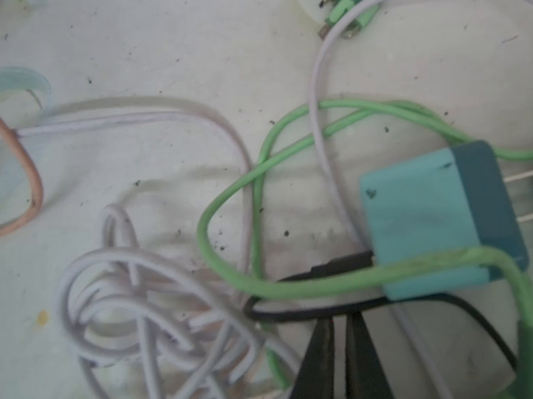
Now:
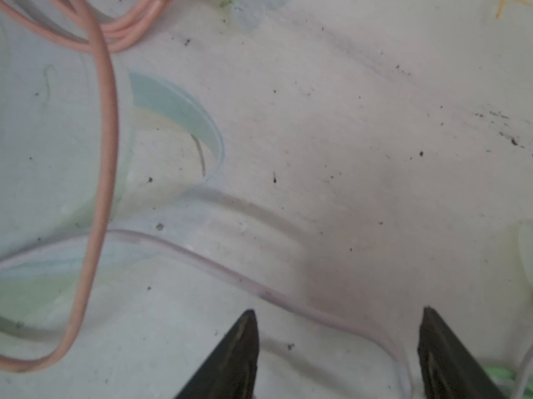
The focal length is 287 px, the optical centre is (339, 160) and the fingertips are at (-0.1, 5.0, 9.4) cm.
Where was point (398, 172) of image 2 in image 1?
[179, 18]
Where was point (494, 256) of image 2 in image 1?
[281, 26]
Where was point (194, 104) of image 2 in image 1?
[22, 70]
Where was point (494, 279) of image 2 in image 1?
[286, 41]
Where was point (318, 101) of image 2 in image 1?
[103, 12]
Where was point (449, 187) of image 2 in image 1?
[223, 2]
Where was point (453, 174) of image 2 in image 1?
out of view
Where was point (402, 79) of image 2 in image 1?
out of view
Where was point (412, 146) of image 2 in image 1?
out of view
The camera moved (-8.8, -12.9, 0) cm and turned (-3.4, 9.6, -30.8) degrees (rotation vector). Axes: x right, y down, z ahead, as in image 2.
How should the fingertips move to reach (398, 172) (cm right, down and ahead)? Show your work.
Same point in image 1: (179, 18)
Lens distortion: small
Without the rotation = (179, 18) rotated by (3.4, -9.6, 30.8) degrees = (222, -102)
Disparity in y = -102 - 172 = -274 px
Pixels from centre = -102 - 160 = -262 px
Depth = (focal length * move down - pixels from centre * move ahead) / disparity = (287 * (-12.9) - (-262) * 0) / (-274) = (-3702.3 - 0) / (-274) = -3702.3 / (-274) = 13.5 cm
Right of the camera = (x - centre x) * depth / focal length = (398 - 339) * 13.5 / 287 = 2.8 cm
Down from the camera = (y - centre y) * depth / focal length = (172 - 160) * 13.5 / 287 = 0.6 cm
Offset = (right, down, depth) - fingertips = (2.8, 0.6, 13.5) - (-0.1, 5.0, 9.4) = (2.9, -4.4, 4.1) cm
Between the fingers? no
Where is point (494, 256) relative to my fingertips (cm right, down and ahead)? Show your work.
Same point in image 1: (281, 26)
Lens distortion: small
Without the rotation = (281, 26) rotated by (3.4, -9.6, 30.8) degrees = (316, -23)
Disparity in y = -23 - 256 = -279 px
Pixels from centre = -23 - 160 = -183 px
Depth = (focal length * move down - pixels from centre * move ahead) / disparity = (287 * (-12.9) - (-183) * 0) / (-279) = (-3702.3 - 0) / (-279) = -3702.3 / (-279) = 13.3 cm
Right of the camera: about 7.2 cm
Down from the camera: about 4.2 cm
Offset = (right, down, depth) - fingertips = (7.2, 4.2, 13.3) - (-0.1, 5.0, 9.4) = (7.3, -0.8, 3.9) cm
Between the fingers? no
